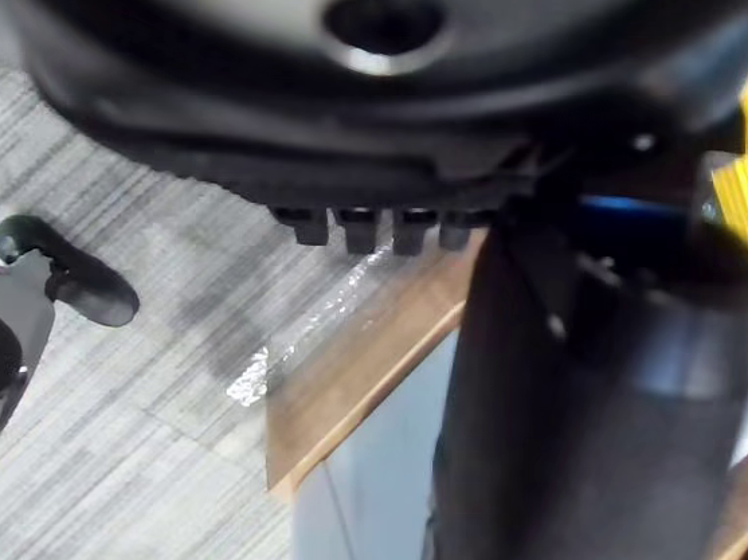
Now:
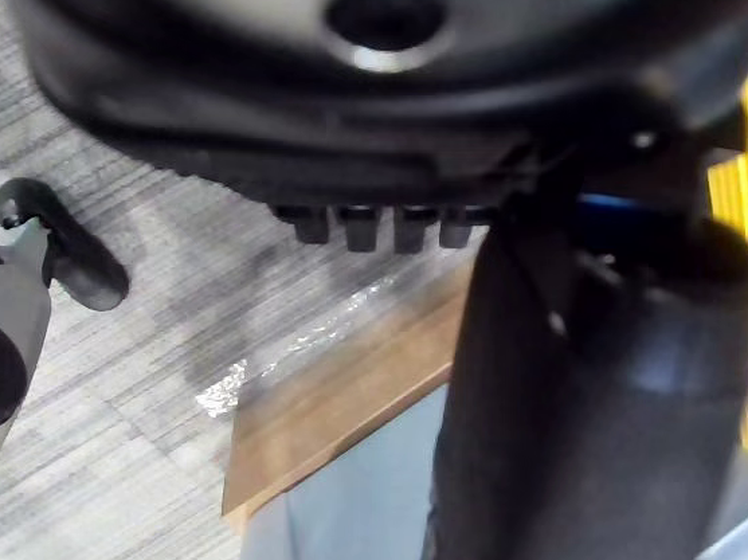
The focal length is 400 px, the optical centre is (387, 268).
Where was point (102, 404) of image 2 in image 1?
[140, 413]
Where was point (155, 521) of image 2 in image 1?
[215, 513]
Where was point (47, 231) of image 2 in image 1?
[49, 259]
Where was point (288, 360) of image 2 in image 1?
[305, 341]
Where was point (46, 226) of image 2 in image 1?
[47, 255]
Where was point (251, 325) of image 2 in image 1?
[263, 314]
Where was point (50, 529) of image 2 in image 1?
[120, 537]
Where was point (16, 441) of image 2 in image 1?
[69, 461]
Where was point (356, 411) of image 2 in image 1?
[373, 373]
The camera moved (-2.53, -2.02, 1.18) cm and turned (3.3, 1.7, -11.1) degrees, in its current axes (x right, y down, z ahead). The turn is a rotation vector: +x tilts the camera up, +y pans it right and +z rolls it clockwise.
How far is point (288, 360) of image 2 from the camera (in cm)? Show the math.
Match in image 1: (305, 341)
Lens distortion: small
With the camera's turn undone = (305, 341) rotated by (-3.3, -1.7, 11.1) degrees = (277, 347)
Parallax in y = 347 - 360 = -13 px
Pixels from centre = 347 - 268 = 79 px
Depth = (focal length · move down - pixels from centre · move ahead) / parallax = (400 · (-2.02) - 79 · 1.18) / (-13) = (-808 - 93.22) / (-13) = -901.22 / (-13) = 69.3 cm
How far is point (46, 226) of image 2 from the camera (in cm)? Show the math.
Match in image 1: (47, 255)
Lens distortion: small
With the camera's turn undone = (47, 255) rotated by (-3.3, -1.7, 11.1) degrees = (35, 210)
Parallax in y = 210 - 226 = -16 px
Pixels from centre = 210 - 268 = -58 px
Depth = (focal length · move down - pixels from centre · move ahead) / parallax = (400 · (-2.02) - (-58) · 1.18) / (-16) = (-808 - (-68.44)) / (-16) = -739.56 / (-16) = 46.2 cm
